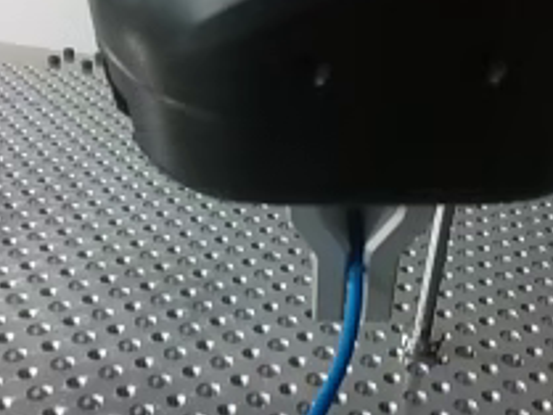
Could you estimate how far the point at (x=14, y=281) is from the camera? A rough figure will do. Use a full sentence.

The camera sees the point at (x=14, y=281) at a depth of 0.37 m.

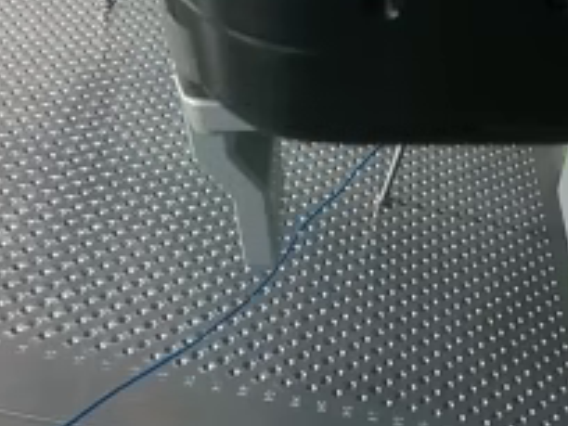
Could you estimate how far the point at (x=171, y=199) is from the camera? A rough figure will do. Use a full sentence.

The camera sees the point at (x=171, y=199) at a depth of 0.77 m.

